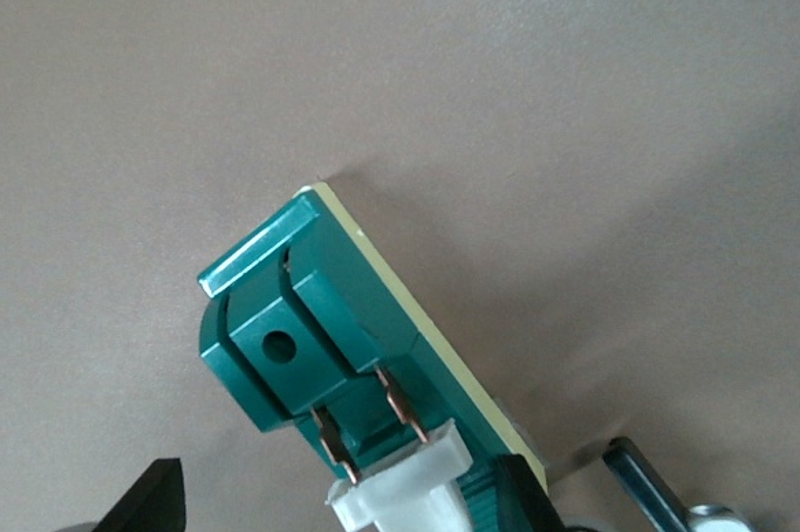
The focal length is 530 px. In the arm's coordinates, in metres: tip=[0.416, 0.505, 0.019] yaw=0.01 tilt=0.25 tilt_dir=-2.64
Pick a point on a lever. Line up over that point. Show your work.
Lever: pixel (408, 510)
Where the gripper would land: (341, 465)
Error right in the picture ≈ 0.024 m
Error up in the picture ≈ 0.005 m (as if seen from straight overhead; perspective puts the point's pixel below the landing spot)
Picture right, in the arm's axes = (cos(yaw), sin(yaw)) = (cos(0.01), sin(0.01)) = (1.000, 0.010)
Picture up, in the arm's axes = (-sin(yaw), cos(yaw)) = (-0.010, 1.000)
Move = error right · picture right + error up · picture up = 0.024 · (1.000, 0.010) + 0.005 · (-0.010, 1.000) = (0.024, 0.005) m
New position = tip + move = (0.416, 0.505) + (0.024, 0.005) = (0.440, 0.510) m
Length of the move = √(0.024² + 0.005²) = 0.025 m
Lined up before the move (within 0.02 m)? 0.025 ≥ 0.02, so no
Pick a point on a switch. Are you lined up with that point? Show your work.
Switch: pixel (305, 337)
Where the gripper would land: (341, 465)
Error right in the picture ≈ 0.000 m
Error up in the picture ≈ 0.051 m
Picture right, in the arm's axes = (cos(yaw), sin(yaw)) = (cos(0.01), sin(0.01)) = (1.000, 0.010)
Picture up, in the arm's axes = (-sin(yaw), cos(yaw)) = (-0.010, 1.000)
Move = error right · picture right + error up · picture up = 0.000 · (1.000, 0.010) + 0.051 · (-0.010, 1.000) = (-0.001, 0.051) m
New position = tip + move = (0.416, 0.505) + (-0.001, 0.051) = (0.415, 0.556) m
Length of the move = √((-0.001)² + 0.051²) = 0.051 m
Lined up (within 0.02 m)? 0.051 ≥ 0.02, so no
